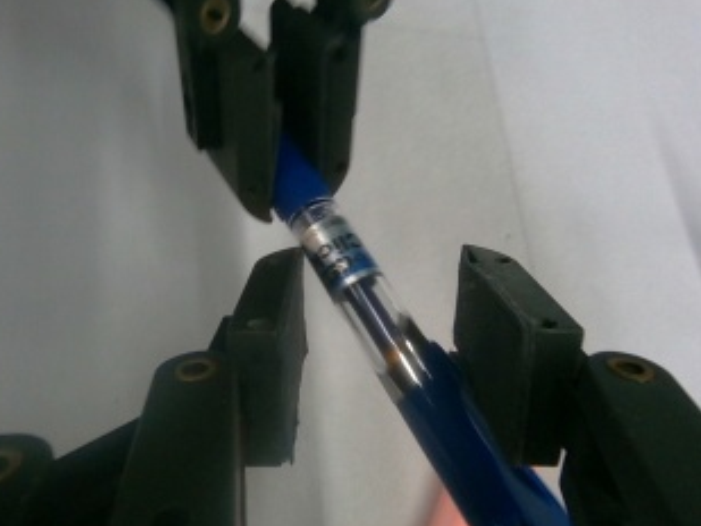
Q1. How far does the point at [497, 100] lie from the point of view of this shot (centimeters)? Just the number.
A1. 21.5

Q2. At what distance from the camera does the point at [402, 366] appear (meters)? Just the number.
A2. 0.083

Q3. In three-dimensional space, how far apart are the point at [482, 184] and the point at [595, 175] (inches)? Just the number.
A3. 2.3

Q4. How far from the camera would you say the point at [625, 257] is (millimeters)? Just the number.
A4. 210

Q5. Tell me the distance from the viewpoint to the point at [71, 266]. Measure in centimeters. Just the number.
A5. 14.6

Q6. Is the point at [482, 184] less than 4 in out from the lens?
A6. No.

